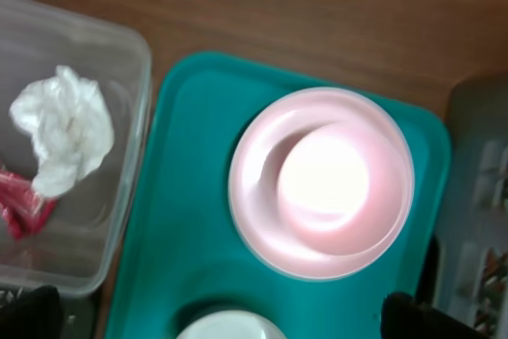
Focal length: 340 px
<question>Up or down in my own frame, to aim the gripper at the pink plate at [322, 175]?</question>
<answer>Move the gripper down.</answer>
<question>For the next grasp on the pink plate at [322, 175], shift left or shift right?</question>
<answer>Easy: right.</answer>
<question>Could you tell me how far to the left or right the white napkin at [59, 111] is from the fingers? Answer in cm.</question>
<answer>Should be 13.2cm to the left.</answer>
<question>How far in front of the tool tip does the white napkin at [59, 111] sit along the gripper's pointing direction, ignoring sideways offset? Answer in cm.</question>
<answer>19.6cm ahead.</answer>
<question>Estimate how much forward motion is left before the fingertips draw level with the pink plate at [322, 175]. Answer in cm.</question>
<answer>Around 24.0cm forward.</answer>
